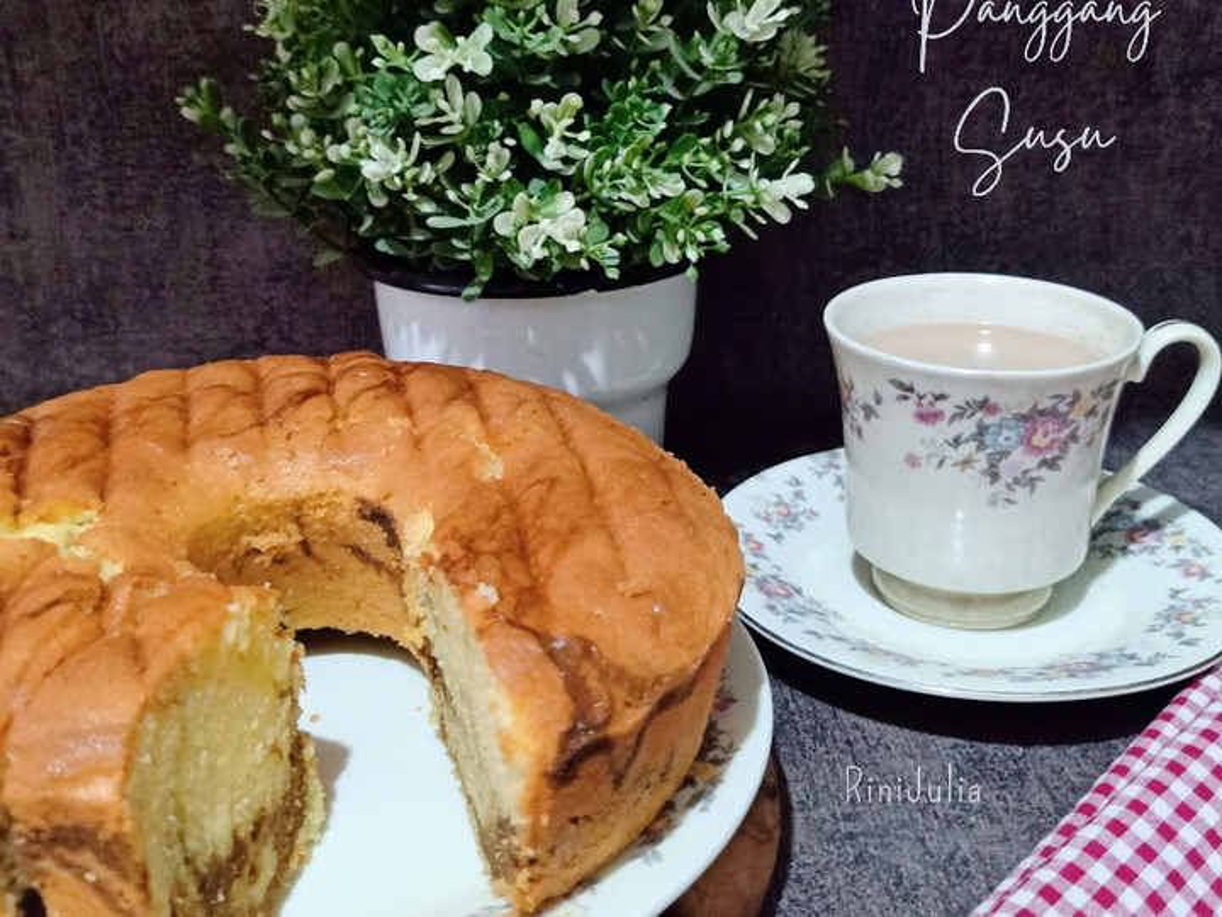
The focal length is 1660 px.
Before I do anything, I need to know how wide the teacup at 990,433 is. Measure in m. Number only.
0.094
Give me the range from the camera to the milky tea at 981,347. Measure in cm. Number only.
47.2
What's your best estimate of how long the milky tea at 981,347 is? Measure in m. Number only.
0.069
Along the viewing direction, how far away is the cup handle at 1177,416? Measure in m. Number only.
0.472
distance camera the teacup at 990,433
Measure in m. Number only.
0.442
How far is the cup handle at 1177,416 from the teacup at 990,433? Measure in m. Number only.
0.067
